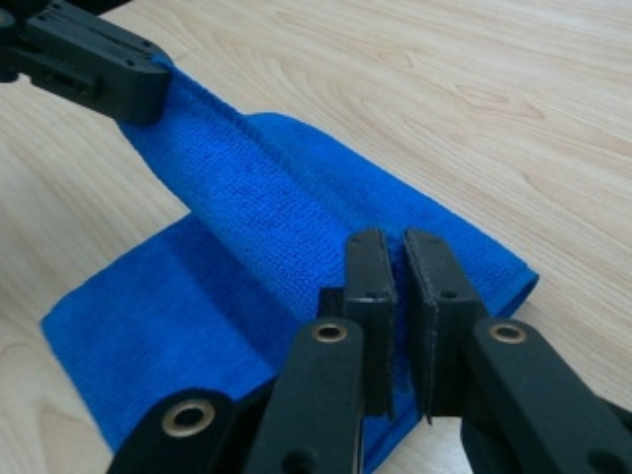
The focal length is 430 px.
Pixel (119, 168) and pixel (591, 153): which one is nearer to the camera?
Answer: Pixel (591, 153)
What's the depth to pixel (316, 58)? (Unit: millimeters) No need to be exact. Don't use digits.
Answer: Three hundred twenty-four millimetres
what depth is pixel (70, 44) at
(Unit: millimeters) No need to be exact. Don't use digits.
Answer: One hundred thirty-six millimetres
Distance of pixel (433, 239) from the lens? (Unit: millimeters) No need to be exact. Don't use digits.
Answer: Ninety-five millimetres
How far is pixel (433, 239) away from pixel (70, 44)? (Unit: millimeters) No need to be exact. Don't use digits.
Answer: One hundred twenty-three millimetres
